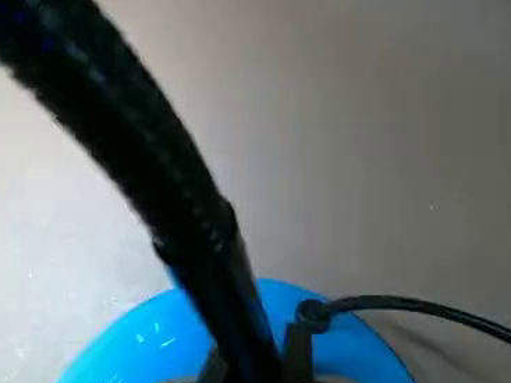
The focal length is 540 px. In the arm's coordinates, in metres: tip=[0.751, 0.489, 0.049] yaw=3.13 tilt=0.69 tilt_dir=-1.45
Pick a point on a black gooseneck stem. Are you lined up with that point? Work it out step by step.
Black gooseneck stem: at (128, 170)
Spot straight below the gripper: (267, 347)
Offset right in the picture ≈ 0.001 m
Offset up in the picture ≈ -0.005 m (as if seen from straight overhead; perspective puts the point's pixel above the landing spot)
Picture right, in the arm's axes = (cos(yaw), sin(yaw)) = (cos(3.13), sin(3.13)) = (-1.000, 0.012)
Picture up, in the arm's axes = (-sin(yaw), cos(yaw)) = (-0.012, -1.000)
Move = offset right × picture right + offset up × picture up = 0.001 × (-1.000, 0.012) + (-0.005) × (-0.012, -1.000) = (-0.001, 0.005) m
Target = tip + move = (0.751, 0.489) + (-0.001, 0.005) = (0.750, 0.494) m
Distance to move = √((-0.001)² + 0.005²) = 0.005 m
Lined up (within 0.02 m)? 0.005 < 0.02, so yes
